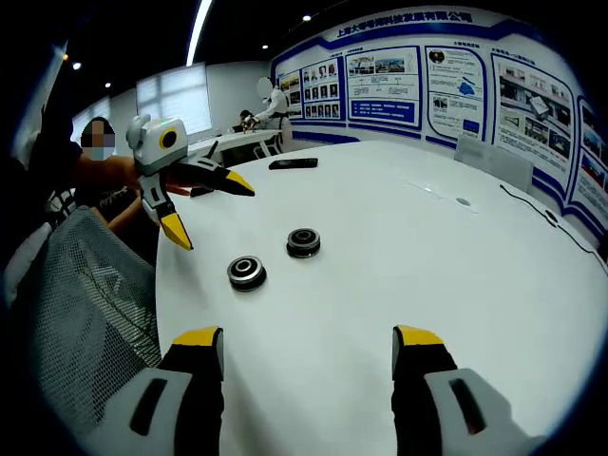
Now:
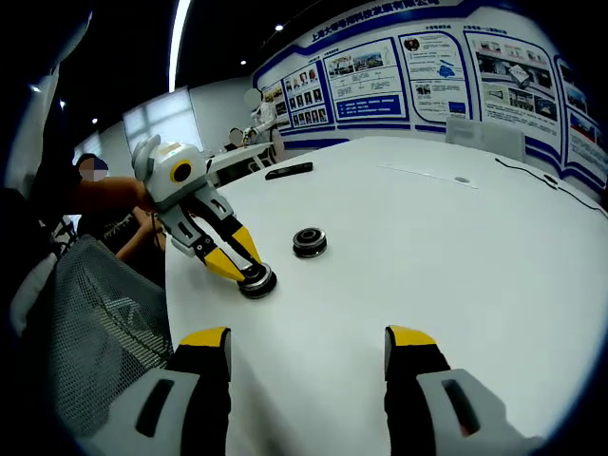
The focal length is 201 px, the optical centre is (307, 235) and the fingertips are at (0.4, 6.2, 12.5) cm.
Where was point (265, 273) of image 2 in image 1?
[256, 267]
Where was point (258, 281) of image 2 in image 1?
[249, 275]
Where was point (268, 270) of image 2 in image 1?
[259, 265]
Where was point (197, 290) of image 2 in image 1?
[186, 276]
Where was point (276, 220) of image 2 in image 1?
[274, 214]
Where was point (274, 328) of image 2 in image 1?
[263, 325]
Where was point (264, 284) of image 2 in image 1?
[255, 279]
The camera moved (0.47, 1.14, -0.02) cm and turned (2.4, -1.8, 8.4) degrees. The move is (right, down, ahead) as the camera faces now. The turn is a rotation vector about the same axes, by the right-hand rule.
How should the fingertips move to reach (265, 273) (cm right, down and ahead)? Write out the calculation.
In image 1: (256, 267)
Lens distortion: small
Corrected for the turn = (256, 267) rotated by (-2.4, 1.8, -8.4) degrees = (268, 282)
Shift in y = 282 - 273 = 9 px, too small to triangulate
Depth by eye: about 20.9 cm
Right of the camera = (x - centre x) * depth / focal length = (265 - 307) * 20.9 / 201 = -4.4 cm
Down from the camera = (y - centre y) * depth / focal length = (273 - 235) * 20.9 / 201 = 4.0 cm
Offset = (right, down, depth) - fingertips = (-4.4, 4.0, 20.9) - (0.4, 6.2, 12.5) = (-4.8, -2.2, 8.4) cm
Between the fingers? no
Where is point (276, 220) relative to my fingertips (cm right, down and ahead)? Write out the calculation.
In image 1: (274, 214)
Lens distortion: small
Corrected for the turn = (274, 214) rotated by (-2.4, 1.8, -8.4) degrees = (278, 227)
Shift in y = 227 - 220 = 7 px, too small to triangulate
Depth by eye: about 35.2 cm
Right of the camera = (x - centre x) * depth / focal length = (276 - 307) * 35.2 / 201 = -5.4 cm
Down from the camera = (y - centre y) * depth / focal length = (220 - 235) * 35.2 / 201 = -2.6 cm
Offset = (right, down, depth) - fingertips = (-5.4, -2.6, 35.2) - (0.4, 6.2, 12.5) = (-5.8, -8.8, 22.7) cm
Between the fingers? no
